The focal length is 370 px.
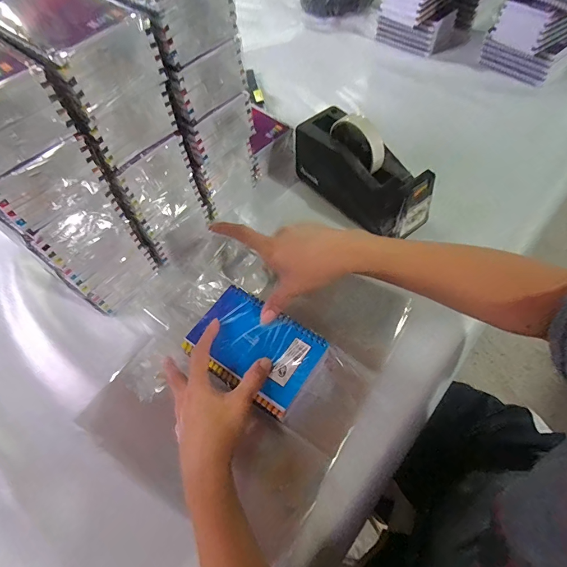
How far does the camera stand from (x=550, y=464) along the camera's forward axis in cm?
28.9

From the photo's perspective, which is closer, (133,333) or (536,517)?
(536,517)

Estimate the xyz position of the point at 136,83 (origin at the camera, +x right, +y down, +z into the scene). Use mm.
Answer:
(-135, -183, 333)

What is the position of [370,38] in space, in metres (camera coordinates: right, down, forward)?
(0.180, -0.511, 0.776)

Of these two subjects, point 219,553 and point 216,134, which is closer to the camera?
point 219,553

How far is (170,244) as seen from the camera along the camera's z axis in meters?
0.492

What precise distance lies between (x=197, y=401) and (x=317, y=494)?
5.91 inches

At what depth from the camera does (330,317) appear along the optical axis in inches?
17.81

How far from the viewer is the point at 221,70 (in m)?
0.395

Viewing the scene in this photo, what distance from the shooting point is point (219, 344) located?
38.7 centimetres

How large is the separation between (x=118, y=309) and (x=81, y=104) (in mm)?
251

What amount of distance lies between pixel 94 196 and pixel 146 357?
192 millimetres

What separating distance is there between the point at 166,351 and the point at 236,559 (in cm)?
23.9

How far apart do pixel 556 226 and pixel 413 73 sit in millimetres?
1046

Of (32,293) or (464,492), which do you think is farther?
(32,293)

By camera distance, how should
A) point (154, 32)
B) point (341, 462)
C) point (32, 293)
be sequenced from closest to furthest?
point (154, 32) → point (341, 462) → point (32, 293)

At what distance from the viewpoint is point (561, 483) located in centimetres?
26.3

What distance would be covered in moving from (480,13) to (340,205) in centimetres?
58.5

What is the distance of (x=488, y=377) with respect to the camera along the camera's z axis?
1224 millimetres

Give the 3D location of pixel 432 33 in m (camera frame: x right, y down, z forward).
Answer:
(0.282, -0.477, 0.714)

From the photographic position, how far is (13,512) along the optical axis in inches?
14.01

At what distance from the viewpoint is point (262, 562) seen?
28.1 cm

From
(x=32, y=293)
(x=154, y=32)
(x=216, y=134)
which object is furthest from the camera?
(x=32, y=293)
